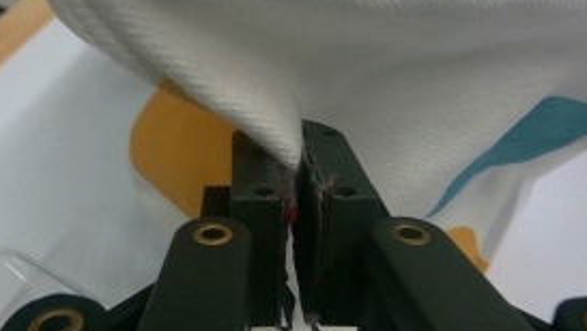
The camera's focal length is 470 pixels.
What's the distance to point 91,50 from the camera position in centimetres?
~35.6 cm
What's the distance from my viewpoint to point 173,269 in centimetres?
~6.5 cm
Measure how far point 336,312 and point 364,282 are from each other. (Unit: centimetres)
~0.9 cm
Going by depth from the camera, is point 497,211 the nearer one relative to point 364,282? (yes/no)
no
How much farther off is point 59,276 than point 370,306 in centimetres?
~17.4 cm
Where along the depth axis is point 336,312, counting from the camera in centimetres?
~8.6 cm
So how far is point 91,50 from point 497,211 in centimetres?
~31.0 cm
